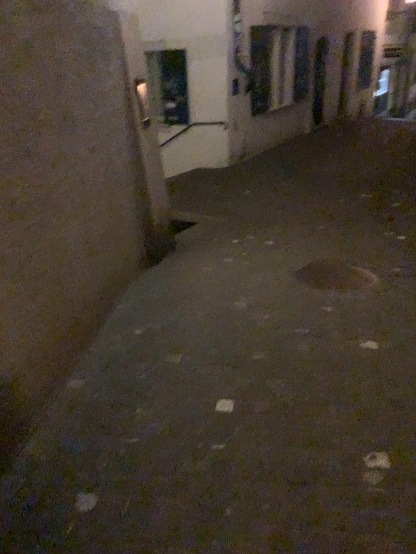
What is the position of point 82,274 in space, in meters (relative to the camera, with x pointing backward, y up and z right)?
(-2.88, -0.02, -0.78)

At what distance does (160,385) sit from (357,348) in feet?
4.18

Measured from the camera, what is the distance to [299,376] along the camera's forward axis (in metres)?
2.58

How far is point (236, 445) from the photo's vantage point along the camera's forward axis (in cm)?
203

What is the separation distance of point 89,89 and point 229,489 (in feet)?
8.33

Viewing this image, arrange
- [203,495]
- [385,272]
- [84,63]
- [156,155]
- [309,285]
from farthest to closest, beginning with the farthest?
[156,155] > [385,272] > [309,285] > [84,63] > [203,495]

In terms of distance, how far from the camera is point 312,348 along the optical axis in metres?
2.90

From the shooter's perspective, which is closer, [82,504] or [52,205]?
[82,504]

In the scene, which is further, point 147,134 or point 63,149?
point 147,134

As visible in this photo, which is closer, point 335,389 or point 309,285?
point 335,389

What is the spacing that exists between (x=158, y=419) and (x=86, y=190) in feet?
5.10

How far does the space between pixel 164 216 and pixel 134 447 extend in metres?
3.12

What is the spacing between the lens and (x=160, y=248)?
4699 millimetres

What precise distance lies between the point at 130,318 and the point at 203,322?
0.53m

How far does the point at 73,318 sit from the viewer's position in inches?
106

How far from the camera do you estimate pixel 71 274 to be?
2.69 m

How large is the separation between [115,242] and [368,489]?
2538mm

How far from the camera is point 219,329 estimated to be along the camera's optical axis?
10.4 feet

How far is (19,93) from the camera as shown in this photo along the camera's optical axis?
80.8 inches

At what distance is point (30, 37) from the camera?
2.14m

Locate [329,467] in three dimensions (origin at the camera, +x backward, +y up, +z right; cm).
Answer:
(-192, -82, 51)

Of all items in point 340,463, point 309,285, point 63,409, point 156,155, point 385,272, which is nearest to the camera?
point 340,463

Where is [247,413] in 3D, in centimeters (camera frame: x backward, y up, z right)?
(-226, -70, 20)
